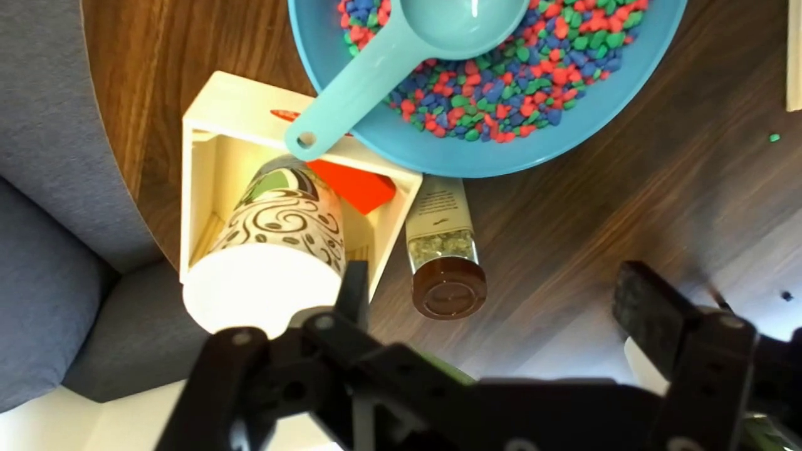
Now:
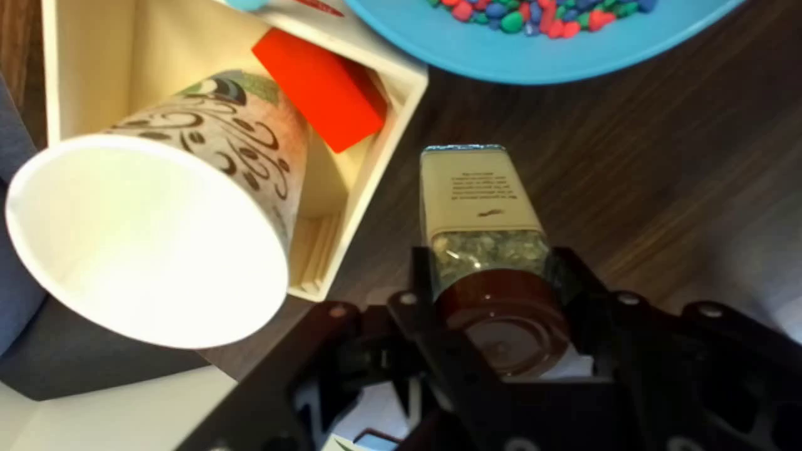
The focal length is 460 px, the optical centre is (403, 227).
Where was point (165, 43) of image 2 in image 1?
[238, 152]
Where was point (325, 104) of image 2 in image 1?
[354, 187]
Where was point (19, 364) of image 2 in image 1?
[83, 372]
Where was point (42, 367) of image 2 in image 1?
[103, 373]
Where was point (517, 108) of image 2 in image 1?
hidden
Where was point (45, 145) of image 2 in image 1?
[153, 222]
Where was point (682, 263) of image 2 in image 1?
[626, 253]
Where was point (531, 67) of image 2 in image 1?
[486, 166]
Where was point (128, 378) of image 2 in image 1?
[179, 375]
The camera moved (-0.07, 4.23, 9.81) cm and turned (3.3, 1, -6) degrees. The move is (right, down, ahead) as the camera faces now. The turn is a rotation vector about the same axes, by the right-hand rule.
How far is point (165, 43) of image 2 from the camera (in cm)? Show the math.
In image 1: (238, 152)
Lens distortion: small
With the camera's turn undone = (238, 152) rotated by (-3.3, -1, 6) degrees = (238, 161)
Shift in y = 161 - 43 = 118 px
Pixels from centre = 161 - 227 = -66 px
Depth = (focal length × move down - pixels from centre × move ahead) / shift = (460 × 4.23 - (-66) × 9.81) / 118 = (1945.8 - (-647.46)) / 118 = 2593.26 / 118 = 22.0 cm
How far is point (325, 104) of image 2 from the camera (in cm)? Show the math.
In image 1: (354, 187)
Lens distortion: small
With the camera's turn undone = (354, 187) rotated by (-3.3, -1, 6) degrees = (349, 208)
Shift in y = 208 - 104 = 104 px
Pixels from centre = 208 - 227 = -19 px
Depth = (focal length × move down - pixels from centre × move ahead) / shift = (460 × 4.23 - (-19) × 9.81) / 104 = (1945.8 - (-186.39)) / 104 = 2132.19 / 104 = 20.5 cm
